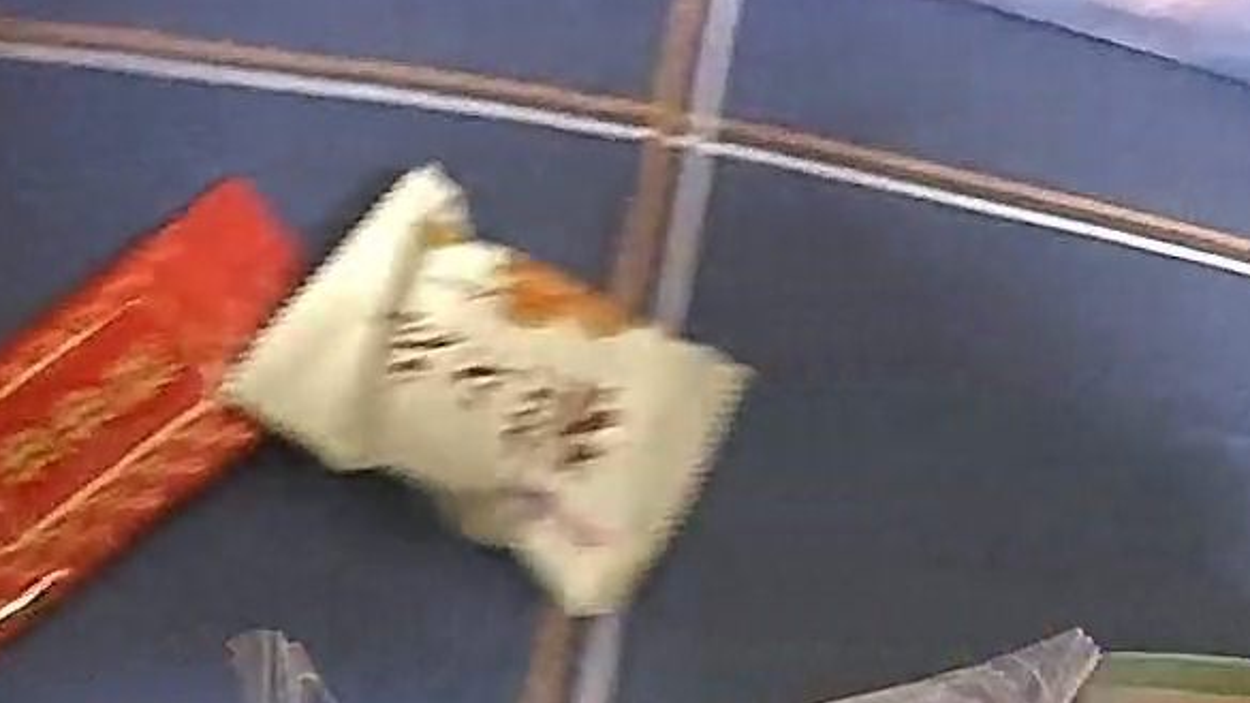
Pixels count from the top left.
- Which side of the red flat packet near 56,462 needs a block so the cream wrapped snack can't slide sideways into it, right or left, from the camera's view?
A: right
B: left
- A
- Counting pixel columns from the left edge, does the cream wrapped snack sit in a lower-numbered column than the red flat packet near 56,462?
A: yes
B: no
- B
